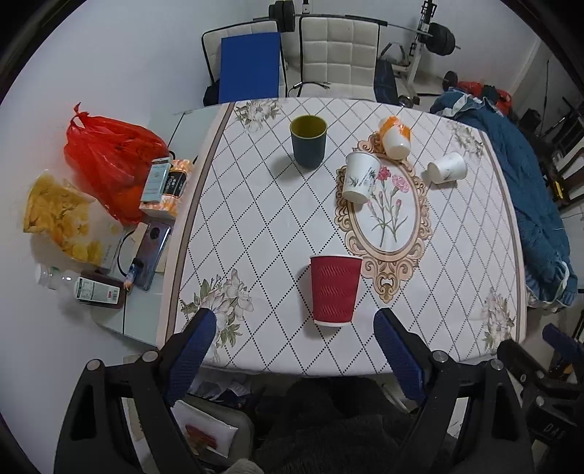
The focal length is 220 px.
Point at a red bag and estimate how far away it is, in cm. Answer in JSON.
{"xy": [112, 154], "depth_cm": 35.1}
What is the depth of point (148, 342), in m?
0.388
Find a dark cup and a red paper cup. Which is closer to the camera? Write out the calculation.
Dark cup: at (307, 129), depth ≈ 40.7 cm
Red paper cup: at (335, 275), depth ≈ 33.4 cm
Comparison: 33.4 < 40.7
Closer: red paper cup
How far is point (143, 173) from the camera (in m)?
0.433
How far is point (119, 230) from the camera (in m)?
0.446
